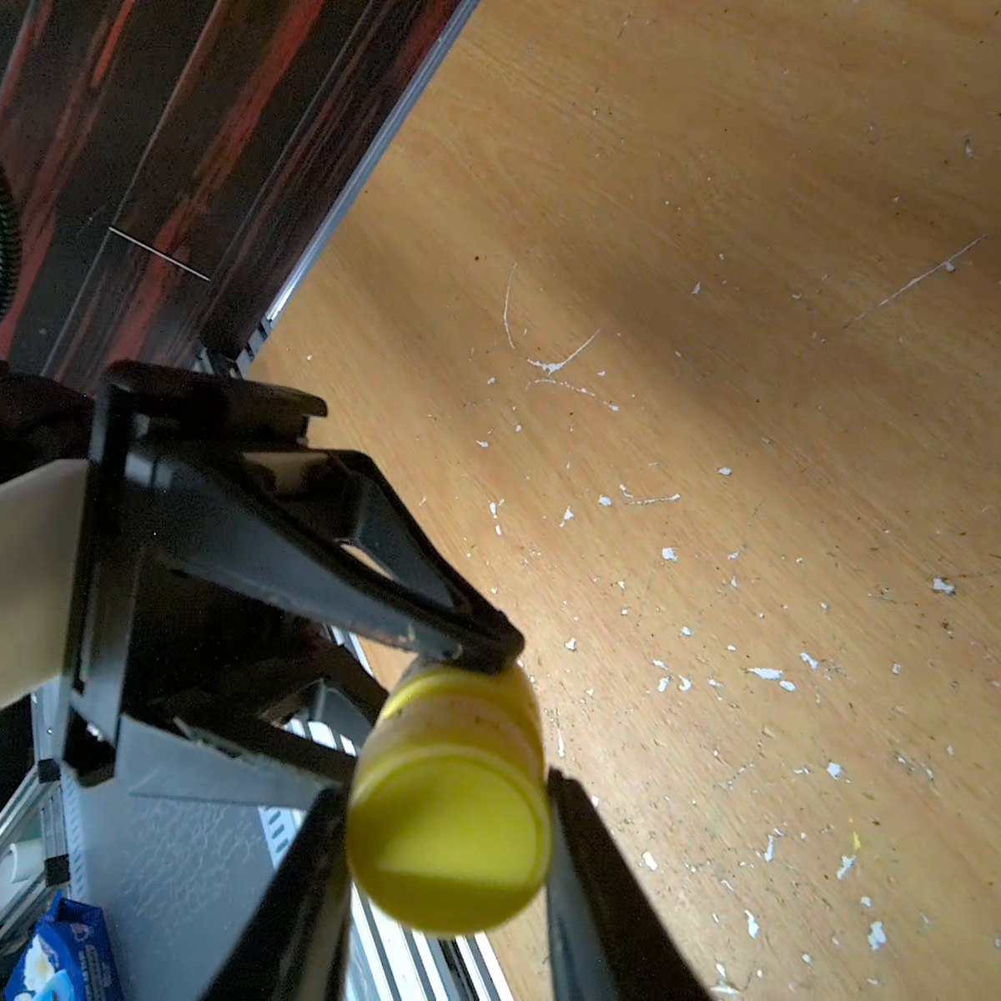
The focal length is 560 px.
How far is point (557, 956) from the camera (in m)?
0.073
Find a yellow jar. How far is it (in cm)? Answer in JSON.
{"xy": [450, 836], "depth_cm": 8.1}
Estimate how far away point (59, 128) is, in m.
0.515
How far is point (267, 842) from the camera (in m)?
0.485
